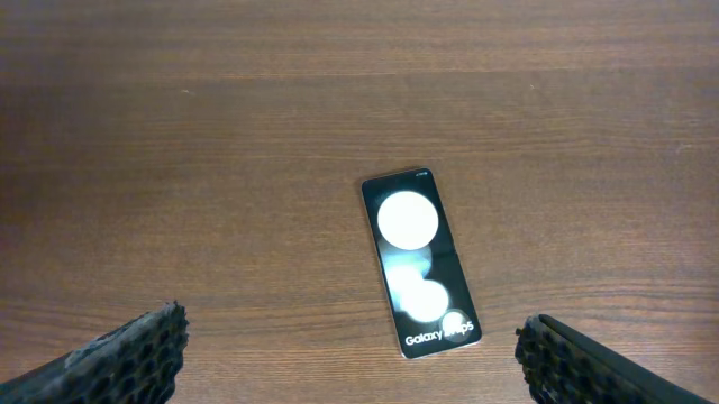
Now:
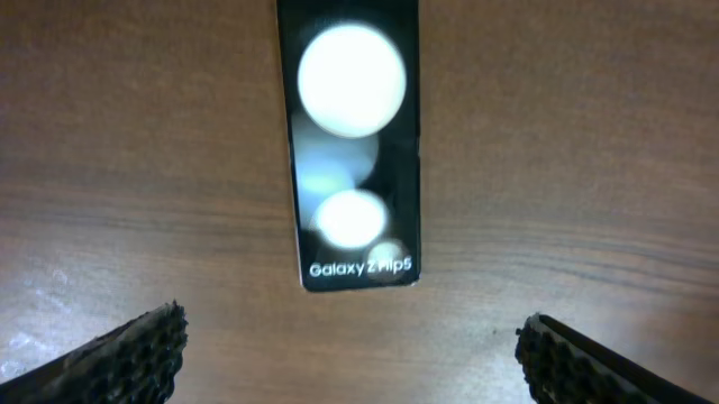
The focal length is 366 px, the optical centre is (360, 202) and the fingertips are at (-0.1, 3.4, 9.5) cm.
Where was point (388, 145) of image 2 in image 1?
[436, 250]
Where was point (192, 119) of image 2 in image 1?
[320, 256]
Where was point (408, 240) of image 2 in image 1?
[466, 309]
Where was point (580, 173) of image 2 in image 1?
[560, 247]
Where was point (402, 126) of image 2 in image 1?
[442, 238]
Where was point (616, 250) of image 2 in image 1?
[612, 295]
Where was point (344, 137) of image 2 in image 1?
[409, 250]
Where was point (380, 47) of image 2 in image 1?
[419, 200]
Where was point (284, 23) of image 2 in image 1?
[366, 197]
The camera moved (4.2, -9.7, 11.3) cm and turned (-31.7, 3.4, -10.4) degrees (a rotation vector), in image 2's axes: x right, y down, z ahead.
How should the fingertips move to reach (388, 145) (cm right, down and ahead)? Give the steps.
Same point in image 1: (436, 250)
Lens distortion: small
Corrected for the turn = (436, 250) rotated by (31.7, -3.4, 10.4) degrees = (427, 52)
Disparity in y = 52 − 145 = -93 px
Pixels from centre = 52 − 202 = -150 px
Depth = (focal length × move down − pixels from centre × move ahead) ÷ disparity = (366 × (-9.7) − (-150) × 11.3) ÷ (-93) = (-3550.2 − (-1695)) ÷ (-93) = -1855.2 ÷ (-93) = 19.9 cm
Right of the camera = (x − centre x) × depth ÷ focal length = (388 − 360) × 19.9 ÷ 366 = 1.5 cm
Down from the camera = (y − centre y) × depth ÷ focal length = (145 − 202) × 19.9 ÷ 366 = -3.1 cm
Offset = (right, down, depth) − fingertips = (1.5, -3.1, 19.9) − (-0.1, 3.4, 9.5) = (1.6, -6.5, 10.4) cm
Would closing now pinch that exact spot? no
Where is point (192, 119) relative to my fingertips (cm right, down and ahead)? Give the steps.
Same point in image 1: (320, 256)
Lens distortion: small
Corrected for the turn = (320, 256) rotated by (31.7, -3.4, 10.4) degrees = (303, 33)
Disparity in x = 303 − 192 = 111 px
Pixels from centre = 303 − 360 = -57 px
Depth = (focal length × move right − pixels from centre × move ahead) ÷ disparity = (366 × 4.2 − (-57) × 11.3) ÷ 111 = (1537.2 − (-644.1)) ÷ 111 = 2181.3 ÷ 111 = 19.7 cm
Right of the camera = (x − centre x) × depth ÷ focal length = (192 − 360) × 19.7 ÷ 366 = -9.0 cm
Down from the camera = (y − centre y) × depth ÷ focal length = (119 − 202) × 19.7 ÷ 366 = -4.5 cm
Offset = (right, down, depth) − fingertips = (-9.0, -4.5, 19.7) − (-0.1, 3.4, 9.5) = (-8.9, -7.9, 10.2) cm
Would closing now pinch that exact spot? no
